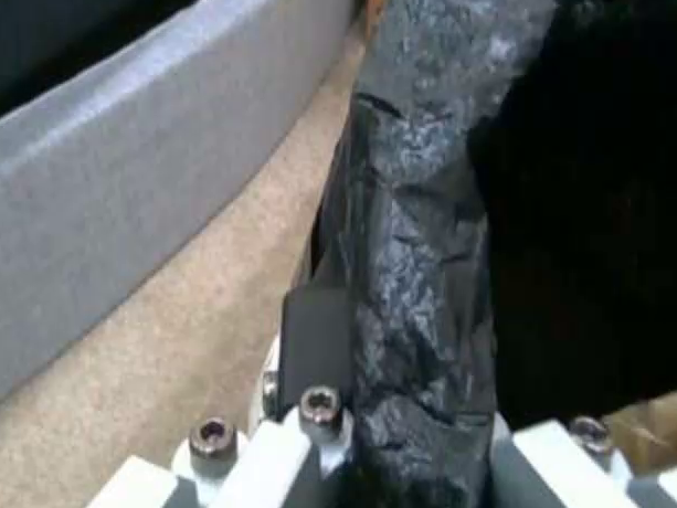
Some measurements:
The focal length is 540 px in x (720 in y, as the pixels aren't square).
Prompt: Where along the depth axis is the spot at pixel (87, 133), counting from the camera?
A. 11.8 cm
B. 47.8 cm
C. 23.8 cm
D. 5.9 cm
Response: B.

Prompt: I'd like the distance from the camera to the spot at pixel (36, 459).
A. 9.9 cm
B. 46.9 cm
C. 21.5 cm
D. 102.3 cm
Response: B.

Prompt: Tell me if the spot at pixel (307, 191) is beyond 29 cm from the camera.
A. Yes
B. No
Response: A.

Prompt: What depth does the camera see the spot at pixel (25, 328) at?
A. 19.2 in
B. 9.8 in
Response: A.

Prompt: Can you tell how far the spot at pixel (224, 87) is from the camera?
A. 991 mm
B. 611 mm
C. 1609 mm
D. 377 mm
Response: B.

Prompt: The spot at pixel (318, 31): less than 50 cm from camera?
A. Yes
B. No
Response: B.

